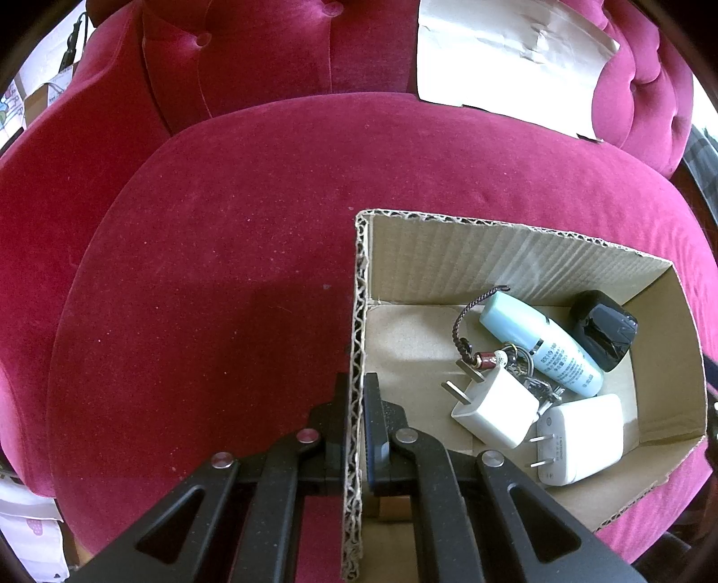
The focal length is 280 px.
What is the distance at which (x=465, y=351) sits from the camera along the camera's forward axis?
0.382 ft

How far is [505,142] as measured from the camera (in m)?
0.217

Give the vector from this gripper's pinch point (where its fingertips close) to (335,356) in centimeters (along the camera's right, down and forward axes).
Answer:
(-0.9, -1.1, 1.1)

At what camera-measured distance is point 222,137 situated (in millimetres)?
250

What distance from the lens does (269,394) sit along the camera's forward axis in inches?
5.27

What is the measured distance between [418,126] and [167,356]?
0.294m

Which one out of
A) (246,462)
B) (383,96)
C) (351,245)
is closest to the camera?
(246,462)

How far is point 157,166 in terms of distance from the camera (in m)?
0.245

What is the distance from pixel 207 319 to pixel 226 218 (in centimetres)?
8.4

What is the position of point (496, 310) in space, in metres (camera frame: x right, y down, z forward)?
(0.071, 0.000, 0.124)

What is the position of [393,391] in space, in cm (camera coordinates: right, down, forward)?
(2.0, 4.0, 13.1)

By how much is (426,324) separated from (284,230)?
11.2 cm

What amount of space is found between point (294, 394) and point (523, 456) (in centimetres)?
12.6

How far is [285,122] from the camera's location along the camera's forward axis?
0.808 ft

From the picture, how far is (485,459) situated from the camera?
0.064 metres

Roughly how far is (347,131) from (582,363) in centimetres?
26.8

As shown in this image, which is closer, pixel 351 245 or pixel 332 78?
pixel 351 245

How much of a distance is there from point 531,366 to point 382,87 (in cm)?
37.1

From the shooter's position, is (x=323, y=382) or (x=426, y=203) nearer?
(x=323, y=382)

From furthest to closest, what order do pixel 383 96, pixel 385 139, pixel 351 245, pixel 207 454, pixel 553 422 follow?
1. pixel 383 96
2. pixel 385 139
3. pixel 351 245
4. pixel 207 454
5. pixel 553 422

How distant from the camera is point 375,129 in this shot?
8.91 inches

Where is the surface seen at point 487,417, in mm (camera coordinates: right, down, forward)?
(56, 45, 99)

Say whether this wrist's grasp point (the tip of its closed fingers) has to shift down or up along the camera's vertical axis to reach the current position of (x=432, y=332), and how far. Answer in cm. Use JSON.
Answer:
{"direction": "up", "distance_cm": 2.3}

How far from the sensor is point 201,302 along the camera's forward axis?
0.522 feet

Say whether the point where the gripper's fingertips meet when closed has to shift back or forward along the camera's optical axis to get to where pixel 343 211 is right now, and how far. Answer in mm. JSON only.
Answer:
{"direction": "forward", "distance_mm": 51}

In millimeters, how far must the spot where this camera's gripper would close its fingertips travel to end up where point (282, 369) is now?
39

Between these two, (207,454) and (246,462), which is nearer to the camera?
(246,462)
